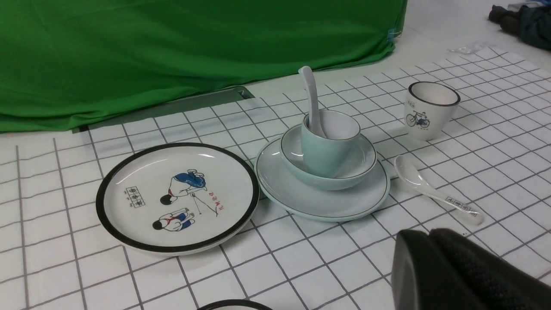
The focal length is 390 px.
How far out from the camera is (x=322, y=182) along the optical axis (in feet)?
1.570

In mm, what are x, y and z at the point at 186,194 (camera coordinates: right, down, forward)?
(-113, 43, 486)

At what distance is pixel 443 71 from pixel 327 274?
0.617 meters

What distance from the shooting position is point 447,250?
0.102 m

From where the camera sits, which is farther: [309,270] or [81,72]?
[81,72]

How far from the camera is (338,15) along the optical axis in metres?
0.776

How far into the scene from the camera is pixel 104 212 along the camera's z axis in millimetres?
432

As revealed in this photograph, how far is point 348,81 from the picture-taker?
0.781 m

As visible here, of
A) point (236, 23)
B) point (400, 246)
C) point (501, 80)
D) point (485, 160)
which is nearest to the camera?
point (400, 246)

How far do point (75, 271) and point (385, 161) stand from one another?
0.428 meters

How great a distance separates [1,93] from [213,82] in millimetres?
313

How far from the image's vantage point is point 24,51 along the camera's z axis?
1.739 feet

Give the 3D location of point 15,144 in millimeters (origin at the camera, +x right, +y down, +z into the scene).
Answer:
(-364, -22, 544)

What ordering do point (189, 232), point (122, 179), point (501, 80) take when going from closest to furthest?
point (189, 232)
point (122, 179)
point (501, 80)

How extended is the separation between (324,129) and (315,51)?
32.3 centimetres

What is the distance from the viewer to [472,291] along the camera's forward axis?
90 millimetres

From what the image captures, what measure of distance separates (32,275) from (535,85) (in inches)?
37.62

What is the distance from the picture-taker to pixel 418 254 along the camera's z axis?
0.099m

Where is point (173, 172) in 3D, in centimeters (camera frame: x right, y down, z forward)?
(-13.7, 1.7, 51.6)

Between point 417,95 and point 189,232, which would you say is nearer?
point 189,232

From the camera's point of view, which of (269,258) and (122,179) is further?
(122,179)

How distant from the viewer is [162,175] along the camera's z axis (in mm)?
510

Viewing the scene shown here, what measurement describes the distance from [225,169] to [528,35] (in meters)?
0.932
